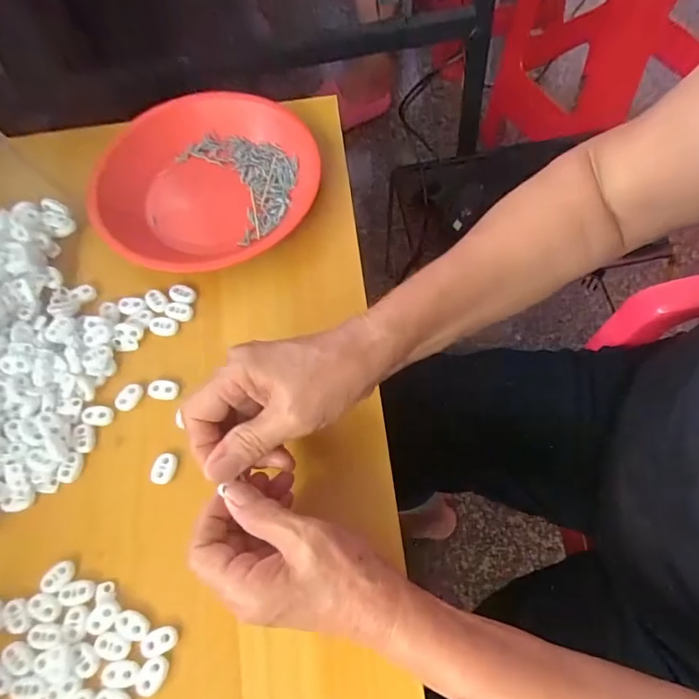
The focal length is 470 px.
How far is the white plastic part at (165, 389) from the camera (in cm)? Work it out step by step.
Endpoints: (146, 390), (179, 390)
Actual size ≈ 2.5 cm
Size in pixels = 179 - 146 = 33 px
Depth = focal length * actual size / size in pixels = 470 * 2.5 / 33 = 35.6 cm
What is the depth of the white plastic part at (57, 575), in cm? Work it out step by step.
Endpoints: (39, 592), (74, 563)
Actual size ≈ 3.0 cm
Size in pixels = sqrt((74 - 39)^2 + (592 - 563)^2) = 45 px
Depth = focal length * actual size / size in pixels = 470 * 3.0 / 45 = 31.3 cm
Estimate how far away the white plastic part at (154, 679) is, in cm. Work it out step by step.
Endpoints: (163, 655), (143, 697)
Actual size ≈ 2.9 cm
Size in pixels = sqrt((163 - 143)^2 + (697 - 655)^2) = 47 px
Depth = focal length * actual size / size in pixels = 470 * 2.9 / 47 = 29.0 cm
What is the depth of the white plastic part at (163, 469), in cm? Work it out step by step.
Endpoints: (164, 453), (163, 485)
Actual size ≈ 2.3 cm
Size in pixels = sqrt((164 - 163)^2 + (485 - 453)^2) = 32 px
Depth = focal length * actual size / size in pixels = 470 * 2.3 / 32 = 33.8 cm
